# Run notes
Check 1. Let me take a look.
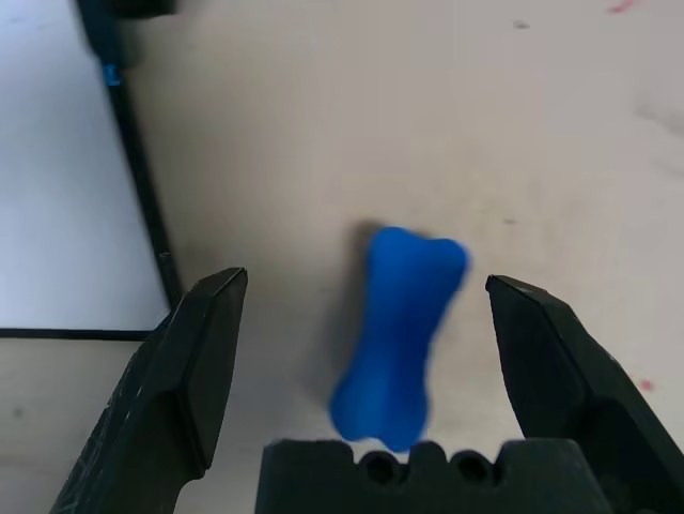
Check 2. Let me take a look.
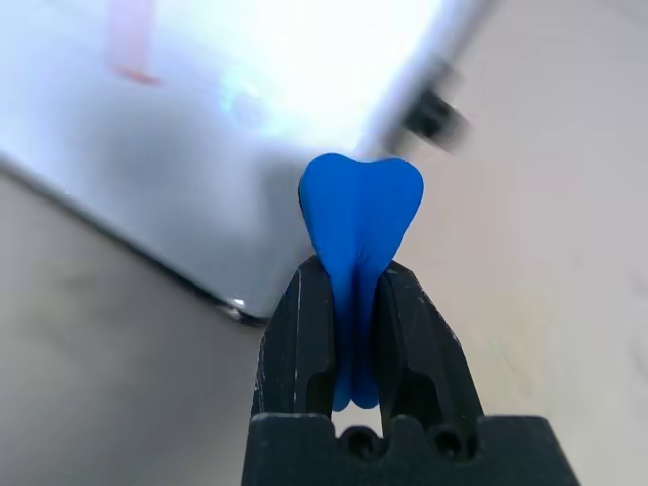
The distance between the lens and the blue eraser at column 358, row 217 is 0.11m.
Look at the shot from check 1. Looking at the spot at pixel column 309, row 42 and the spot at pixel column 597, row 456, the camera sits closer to the spot at pixel column 597, row 456.
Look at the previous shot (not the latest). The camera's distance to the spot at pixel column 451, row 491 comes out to 0.06m.
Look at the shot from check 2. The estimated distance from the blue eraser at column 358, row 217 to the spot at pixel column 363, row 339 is 0.03m.
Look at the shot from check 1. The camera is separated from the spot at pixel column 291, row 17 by 0.14m.
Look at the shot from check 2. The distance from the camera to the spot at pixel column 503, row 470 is 0.06m.
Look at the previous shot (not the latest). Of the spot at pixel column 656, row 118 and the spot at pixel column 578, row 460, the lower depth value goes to the spot at pixel column 578, row 460.
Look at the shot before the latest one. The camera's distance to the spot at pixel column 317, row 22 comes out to 0.14m.
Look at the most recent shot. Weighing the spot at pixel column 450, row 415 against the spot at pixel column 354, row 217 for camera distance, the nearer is the spot at pixel column 450, row 415.
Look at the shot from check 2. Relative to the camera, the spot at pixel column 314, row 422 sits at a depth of 0.06m.
